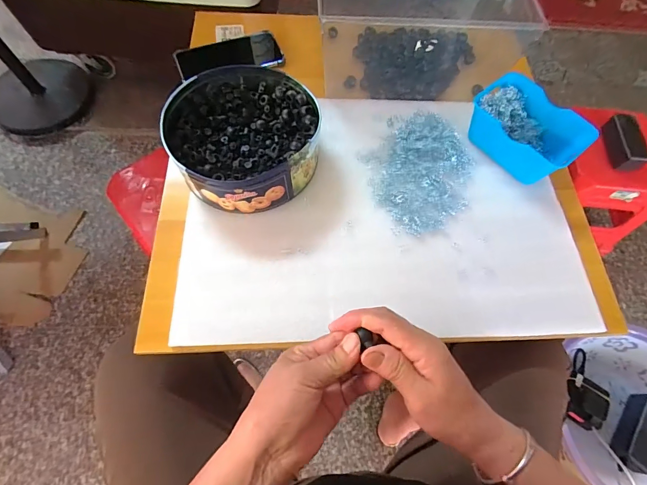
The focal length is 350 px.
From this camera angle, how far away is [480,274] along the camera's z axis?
444mm

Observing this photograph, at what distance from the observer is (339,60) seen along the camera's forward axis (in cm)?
59.0

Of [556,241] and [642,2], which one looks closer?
[556,241]

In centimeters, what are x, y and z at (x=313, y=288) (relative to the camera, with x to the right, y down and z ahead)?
(-1.1, 5.7, 43.2)

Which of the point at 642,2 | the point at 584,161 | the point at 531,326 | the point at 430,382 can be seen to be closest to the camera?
the point at 430,382

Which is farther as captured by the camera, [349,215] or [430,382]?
[349,215]

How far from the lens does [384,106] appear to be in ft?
1.81

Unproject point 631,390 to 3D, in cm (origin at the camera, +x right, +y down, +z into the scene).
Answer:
(61.8, 29.7, 67.8)

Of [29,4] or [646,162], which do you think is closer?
[646,162]

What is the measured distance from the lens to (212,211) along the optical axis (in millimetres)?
469

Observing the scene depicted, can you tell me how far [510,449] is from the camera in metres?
0.26

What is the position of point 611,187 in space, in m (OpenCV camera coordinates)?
(0.662, -0.127, 0.779)

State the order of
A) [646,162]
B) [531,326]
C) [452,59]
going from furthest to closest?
[646,162] → [452,59] → [531,326]

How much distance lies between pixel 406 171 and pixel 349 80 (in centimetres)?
19.8

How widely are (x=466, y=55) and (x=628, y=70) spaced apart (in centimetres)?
119.0

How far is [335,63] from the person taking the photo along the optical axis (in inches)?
23.13

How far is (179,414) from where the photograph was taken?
44.2cm

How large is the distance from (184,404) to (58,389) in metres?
0.62

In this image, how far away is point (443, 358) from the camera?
0.26 metres

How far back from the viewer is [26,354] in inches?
34.45

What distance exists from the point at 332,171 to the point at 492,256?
0.24m

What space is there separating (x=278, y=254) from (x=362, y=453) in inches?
23.82

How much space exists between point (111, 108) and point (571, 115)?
1250 millimetres
